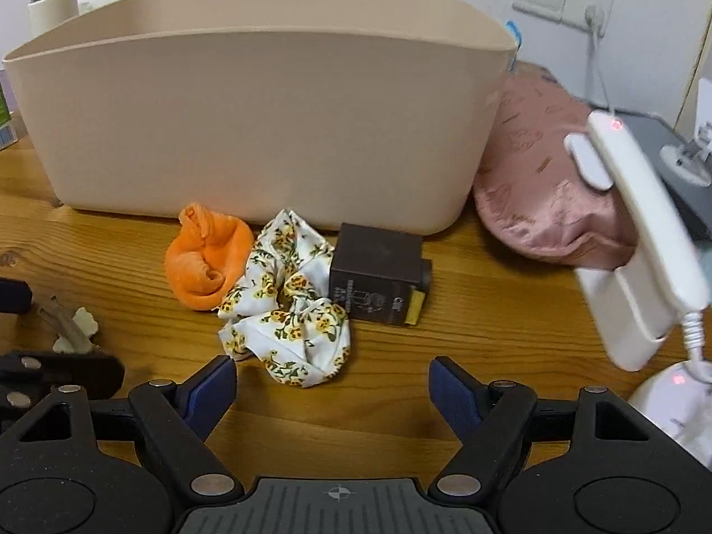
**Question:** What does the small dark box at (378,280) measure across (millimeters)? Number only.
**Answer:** 44

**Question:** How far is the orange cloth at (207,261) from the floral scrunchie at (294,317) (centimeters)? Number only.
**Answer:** 5.8

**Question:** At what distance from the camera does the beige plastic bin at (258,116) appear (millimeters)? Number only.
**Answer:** 176

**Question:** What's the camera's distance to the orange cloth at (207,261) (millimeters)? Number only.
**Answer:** 197

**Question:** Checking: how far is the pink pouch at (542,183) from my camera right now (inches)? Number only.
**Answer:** 8.1

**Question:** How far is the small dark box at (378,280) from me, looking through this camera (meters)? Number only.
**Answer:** 0.178

